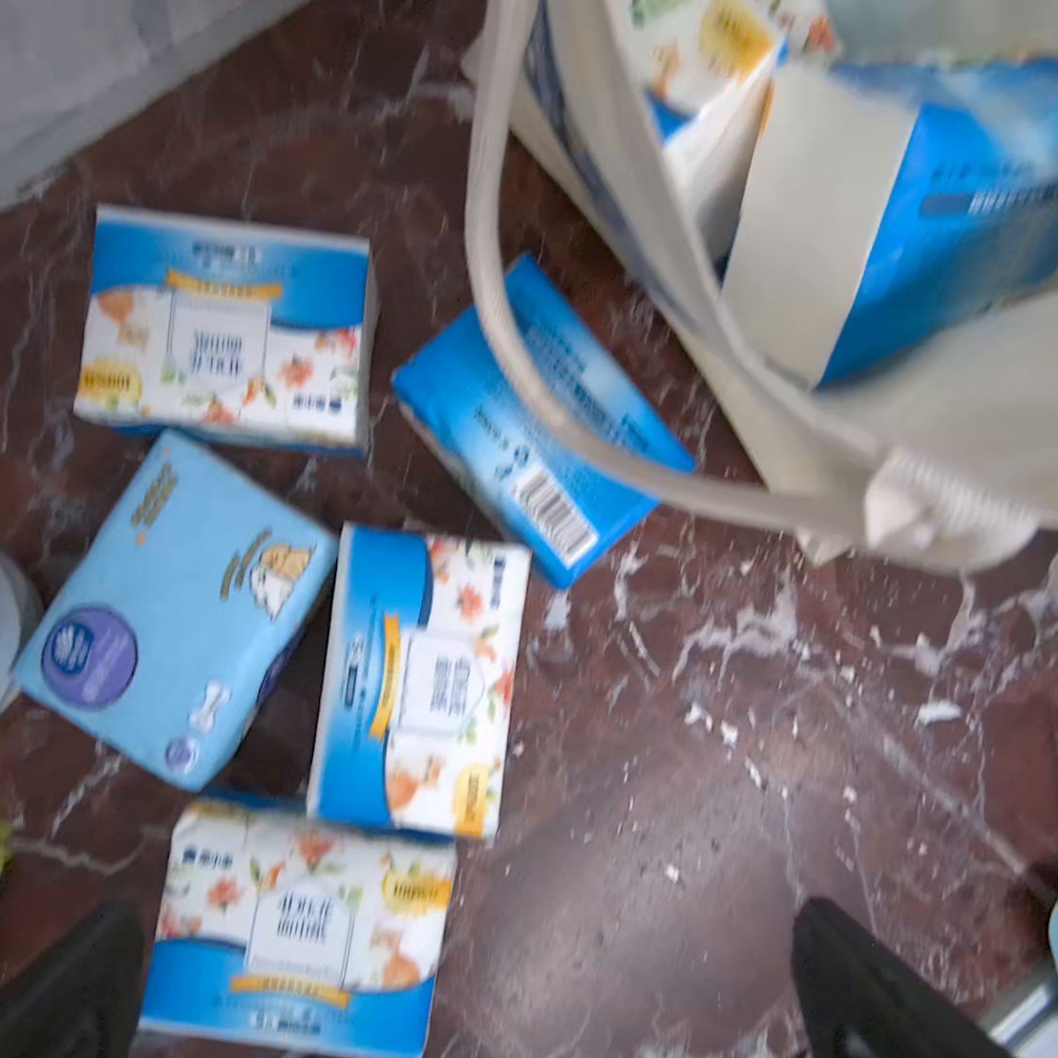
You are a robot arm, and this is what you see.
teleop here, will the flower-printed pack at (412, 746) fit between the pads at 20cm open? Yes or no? yes
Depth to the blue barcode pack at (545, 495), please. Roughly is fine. Its depth is about 0.31m.
